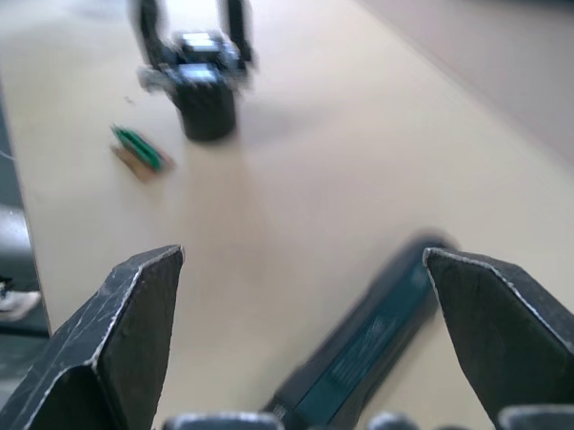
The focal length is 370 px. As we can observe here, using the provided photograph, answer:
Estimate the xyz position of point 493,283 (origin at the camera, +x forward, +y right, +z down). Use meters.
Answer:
(0.076, 0.042, 0.014)

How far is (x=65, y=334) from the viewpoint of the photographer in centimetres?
6.2

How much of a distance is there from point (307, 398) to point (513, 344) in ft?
0.397

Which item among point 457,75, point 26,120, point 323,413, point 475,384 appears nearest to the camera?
point 475,384

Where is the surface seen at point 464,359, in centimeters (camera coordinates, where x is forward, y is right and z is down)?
(8.5, 4.1, 3.3)

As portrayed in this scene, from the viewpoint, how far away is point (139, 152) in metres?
0.265

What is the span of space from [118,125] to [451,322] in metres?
0.292

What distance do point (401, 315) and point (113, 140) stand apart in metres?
0.245

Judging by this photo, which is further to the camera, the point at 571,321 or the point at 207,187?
the point at 207,187

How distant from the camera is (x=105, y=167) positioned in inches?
10.78

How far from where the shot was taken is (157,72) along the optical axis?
245 millimetres

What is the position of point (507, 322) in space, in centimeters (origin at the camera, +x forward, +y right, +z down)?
(7.0, 4.2, 2.1)

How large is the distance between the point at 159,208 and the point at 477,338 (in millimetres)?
219

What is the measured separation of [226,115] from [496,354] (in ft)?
0.785

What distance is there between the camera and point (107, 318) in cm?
6.4

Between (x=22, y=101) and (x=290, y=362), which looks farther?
(x=22, y=101)

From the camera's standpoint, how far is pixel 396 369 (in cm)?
19.7

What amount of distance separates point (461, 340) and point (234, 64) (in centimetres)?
21.5

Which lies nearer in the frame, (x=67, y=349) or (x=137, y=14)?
(x=67, y=349)

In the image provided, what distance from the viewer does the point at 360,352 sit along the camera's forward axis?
0.595 feet

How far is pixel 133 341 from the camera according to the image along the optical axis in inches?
2.61

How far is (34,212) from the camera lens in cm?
24.9

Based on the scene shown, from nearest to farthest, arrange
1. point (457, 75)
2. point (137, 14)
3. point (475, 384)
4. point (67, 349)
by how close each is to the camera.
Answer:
point (67, 349) < point (475, 384) < point (137, 14) < point (457, 75)
